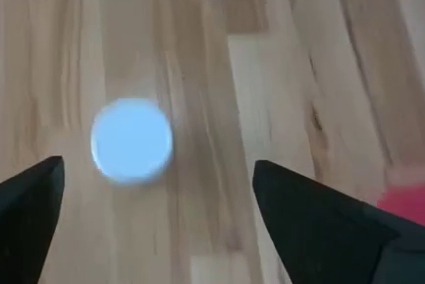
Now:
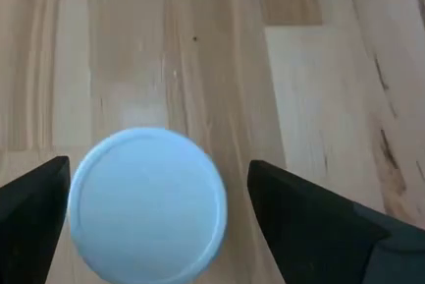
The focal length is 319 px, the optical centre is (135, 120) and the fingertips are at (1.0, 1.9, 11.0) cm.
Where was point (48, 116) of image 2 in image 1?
[77, 103]
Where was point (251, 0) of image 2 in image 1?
[217, 17]
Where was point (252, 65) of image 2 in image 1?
[218, 64]
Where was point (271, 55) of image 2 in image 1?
[231, 56]
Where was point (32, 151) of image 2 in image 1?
[68, 127]
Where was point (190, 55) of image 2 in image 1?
[174, 60]
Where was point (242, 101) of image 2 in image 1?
[210, 90]
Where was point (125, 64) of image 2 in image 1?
[128, 68]
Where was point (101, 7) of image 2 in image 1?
[111, 30]
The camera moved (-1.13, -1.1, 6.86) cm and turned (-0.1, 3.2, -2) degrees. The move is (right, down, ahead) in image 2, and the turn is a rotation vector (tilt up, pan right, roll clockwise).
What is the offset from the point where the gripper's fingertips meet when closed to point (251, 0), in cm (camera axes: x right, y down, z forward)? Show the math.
Same point in image 1: (217, 17)
Lens distortion: small
Corrected for the turn = (217, 17) rotated by (0.1, -3.2, 2) degrees = (202, 20)
Disparity in x = 202 - 251 = -49 px
Pixels from centre = 202 - 135 = 67 px
Depth = (focal length * move right - pixels from centre * move ahead) / disparity = (319 * (-1.13) - 67 * 6.86) / (-49) = (-360.47 - 459.62) / (-49) = -820.09 / (-49) = 16.7 cm
Right of the camera = (x - centre x) * depth / focal length = (251 - 135) * 16.7 / 319 = 6.1 cm
Down from the camera = (y - centre y) * depth / focal length = (0 - 120) * 16.7 / 319 = -6.3 cm
Offset = (right, down, depth) - fingertips = (6.1, -6.3, 16.7) - (1.0, 1.9, 11.0) = (5.1, -8.2, 5.7) cm
If I closed now, would that point be between the fingertips? no
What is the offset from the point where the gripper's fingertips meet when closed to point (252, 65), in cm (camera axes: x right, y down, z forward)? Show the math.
Same point in image 1: (218, 64)
Lens distortion: small
Corrected for the turn = (218, 64) rotated by (0.1, -3.2, 2) degrees = (201, 67)
Disparity in x = 201 - 252 = -51 px
Pixels from centre = 201 - 135 = 66 px
Depth = (focal length * move right - pixels from centre * move ahead) / disparity = (319 * (-1.13) - 66 * 6.86) / (-51) = (-360.47 - 452.76) / (-51) = -813.23 / (-51) = 15.9 cm
Right of the camera = (x - centre x) * depth / focal length = (252 - 135) * 15.9 / 319 = 5.8 cm
Down from the camera = (y - centre y) * depth / focal length = (65 - 120) * 15.9 / 319 = -2.7 cm
Offset = (right, down, depth) - fingertips = (5.8, -2.7, 15.9) - (1.0, 1.9, 11.0) = (4.8, -4.6, 4.9) cm
If I closed now, would that point be between the fingertips? no
